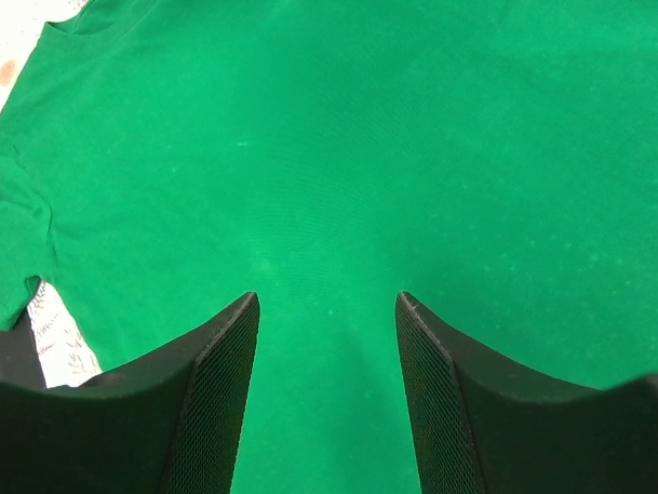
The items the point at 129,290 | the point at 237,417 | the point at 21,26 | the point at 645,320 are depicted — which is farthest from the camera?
the point at 21,26

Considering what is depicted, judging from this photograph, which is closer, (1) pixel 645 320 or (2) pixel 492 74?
(1) pixel 645 320

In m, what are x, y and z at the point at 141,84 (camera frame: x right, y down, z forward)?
(-0.171, -0.148, 0.385)

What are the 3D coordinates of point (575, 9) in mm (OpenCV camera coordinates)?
(147, -142, 250)

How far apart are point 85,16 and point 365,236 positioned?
0.390m

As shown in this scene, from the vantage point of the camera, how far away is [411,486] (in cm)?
23.2

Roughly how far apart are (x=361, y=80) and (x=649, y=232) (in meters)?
0.197

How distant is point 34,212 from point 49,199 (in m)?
0.020

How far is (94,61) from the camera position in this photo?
0.416 metres

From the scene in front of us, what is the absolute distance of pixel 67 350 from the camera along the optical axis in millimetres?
354

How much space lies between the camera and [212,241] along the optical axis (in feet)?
1.041

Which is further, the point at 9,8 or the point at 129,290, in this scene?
the point at 9,8

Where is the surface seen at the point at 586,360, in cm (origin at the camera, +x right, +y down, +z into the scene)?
(13.0, 5.7, 21.2)

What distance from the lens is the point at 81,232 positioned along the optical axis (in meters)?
0.373

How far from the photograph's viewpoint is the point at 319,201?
290 millimetres

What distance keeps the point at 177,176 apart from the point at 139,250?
67 millimetres

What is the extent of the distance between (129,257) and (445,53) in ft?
0.932

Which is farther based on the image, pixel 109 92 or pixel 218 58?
pixel 109 92

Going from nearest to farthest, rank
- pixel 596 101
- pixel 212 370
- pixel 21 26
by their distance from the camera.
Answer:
1. pixel 212 370
2. pixel 596 101
3. pixel 21 26

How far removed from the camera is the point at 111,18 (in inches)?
16.67

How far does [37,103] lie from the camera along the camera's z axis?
0.434 m

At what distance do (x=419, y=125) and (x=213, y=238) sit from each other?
0.550ft

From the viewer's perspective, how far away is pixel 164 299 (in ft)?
1.058
